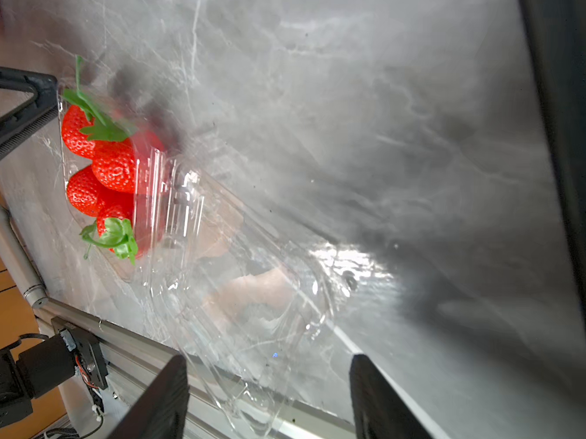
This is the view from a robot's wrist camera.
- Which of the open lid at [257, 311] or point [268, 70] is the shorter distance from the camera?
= point [268, 70]
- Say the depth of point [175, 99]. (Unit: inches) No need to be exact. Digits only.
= 6
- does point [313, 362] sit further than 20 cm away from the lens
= nope
